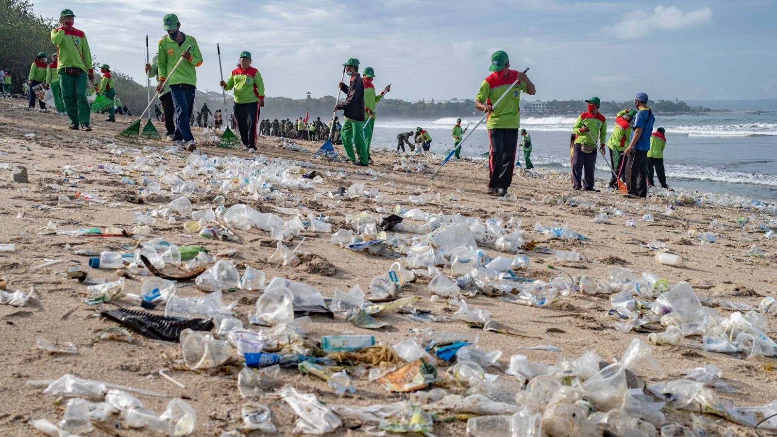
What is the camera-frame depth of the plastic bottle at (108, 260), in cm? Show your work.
Opposite edges: (88, 260), (123, 260)
Real size parallel to the image plane ≈ 15.5 cm
Size in pixels = 123 - 88 = 35 px
Focal length ≈ 600 px
Depth = focal length * real size / size in pixels = 600 * 15.5 / 35 = 265.7 cm
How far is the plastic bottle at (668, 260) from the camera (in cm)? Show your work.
Opposite edges: (655, 256), (682, 262)
Real size parallel to the image plane ≈ 19.4 cm
Size in pixels = sqrt((682 - 655)^2 + (262 - 256)^2) = 28 px
Depth = focal length * real size / size in pixels = 600 * 19.4 / 28 = 415.7 cm
